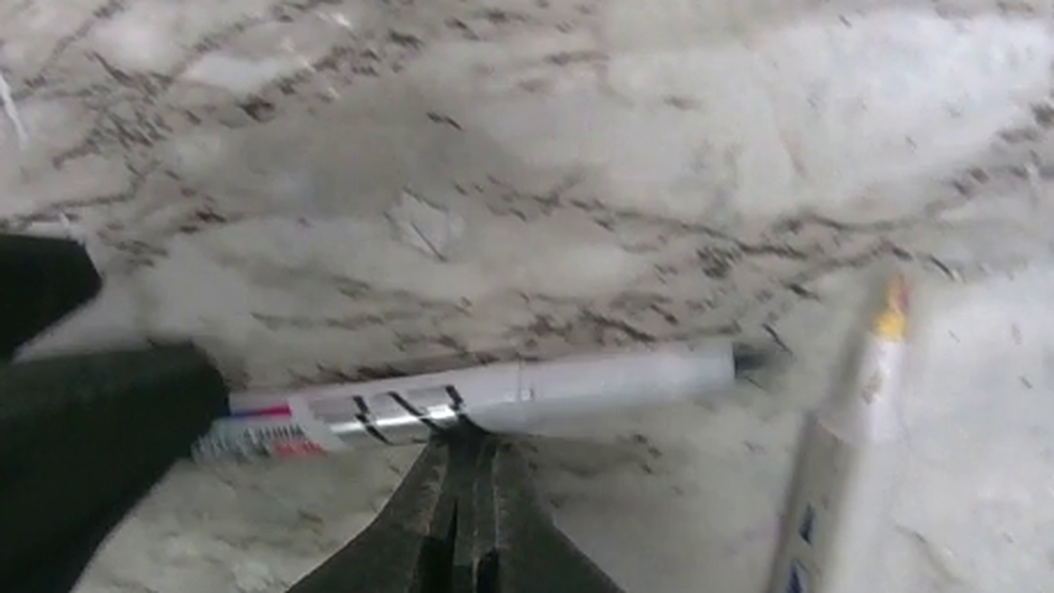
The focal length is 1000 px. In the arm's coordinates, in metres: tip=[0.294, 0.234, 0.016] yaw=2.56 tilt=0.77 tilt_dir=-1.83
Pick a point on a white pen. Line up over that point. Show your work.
White pen: pixel (850, 424)
Going straight down, the gripper lands at: (480, 456)
Gap right in the image ≈ 0.053 m
Gap up in the image ≈ 0.009 m
Image right, in the arm's axes = (cos(yaw), sin(yaw)) = (cos(2.56), sin(2.56)) = (-0.836, 0.549)
Image up, in the arm's axes = (-sin(yaw), cos(yaw)) = (-0.549, -0.836)
Move = gap right × image right + gap up × image up = 0.053 × (-0.836, 0.549) + 0.009 × (-0.549, -0.836) = (-0.049, 0.022) m
Target = tip + move = (0.294, 0.234) + (-0.049, 0.022) = (0.245, 0.256) m
Length of the move = √((-0.049)² + 0.022²) = 0.054 m
Already lined up (within 0.02 m)? 0.054 ≥ 0.02, so no
